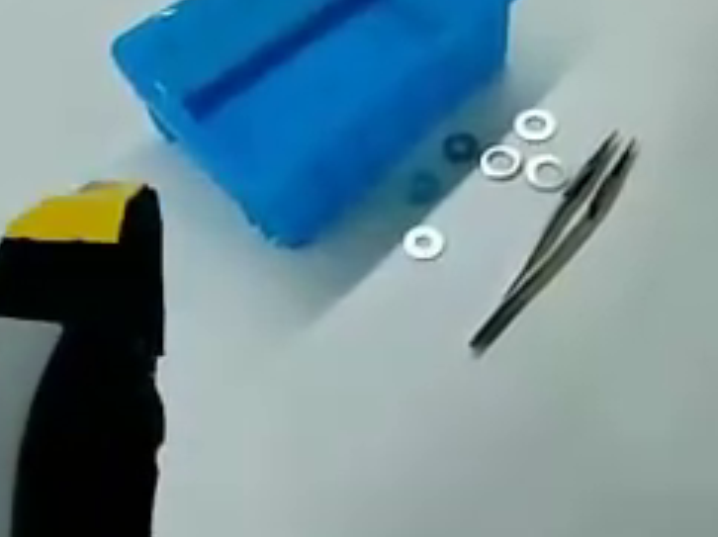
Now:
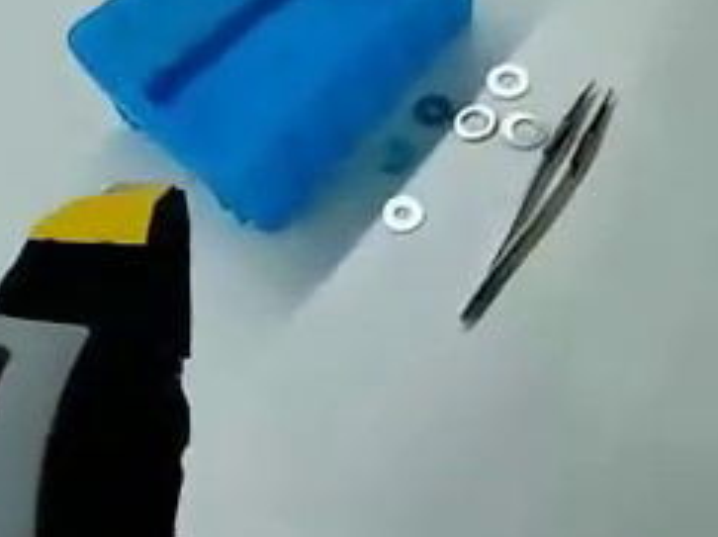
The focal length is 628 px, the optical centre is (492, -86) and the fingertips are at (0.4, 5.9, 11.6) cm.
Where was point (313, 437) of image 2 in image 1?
[318, 446]
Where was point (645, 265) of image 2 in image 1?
[656, 307]
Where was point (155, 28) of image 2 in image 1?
[200, 47]
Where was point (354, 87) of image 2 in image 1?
[386, 120]
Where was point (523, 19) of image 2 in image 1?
[554, 67]
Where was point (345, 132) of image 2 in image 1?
[374, 161]
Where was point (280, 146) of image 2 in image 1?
[310, 170]
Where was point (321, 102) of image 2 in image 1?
[353, 131]
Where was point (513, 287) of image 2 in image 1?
[525, 319]
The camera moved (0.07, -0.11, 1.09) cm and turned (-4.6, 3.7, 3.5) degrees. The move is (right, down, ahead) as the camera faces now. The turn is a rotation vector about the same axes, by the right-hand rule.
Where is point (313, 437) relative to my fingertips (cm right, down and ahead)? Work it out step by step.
Match in image 1: (318, 446)
Lens distortion: too large to triangulate
Depth by eye ≈ 14.3 cm
Right of the camera ≈ -5.8 cm
Down from the camera ≈ 16.9 cm
From the fingertips = (right, down, depth) - fingertips = (-5.8, 16.9, 14.3) - (0.4, 5.9, 11.6) = (-6.2, 11.0, 2.7) cm
Would the fingertips close on that exact spot? no
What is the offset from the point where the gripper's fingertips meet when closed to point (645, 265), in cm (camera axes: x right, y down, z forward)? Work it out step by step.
Match in image 1: (656, 307)
Lens distortion: too large to triangulate
Depth by eye ≈ 19.9 cm
Right of the camera ≈ 5.6 cm
Down from the camera ≈ 12.9 cm
From the fingertips = (right, down, depth) - fingertips = (5.6, 12.9, 19.9) - (0.4, 5.9, 11.6) = (5.2, 7.0, 8.3) cm
Would the fingertips close on that exact spot? no
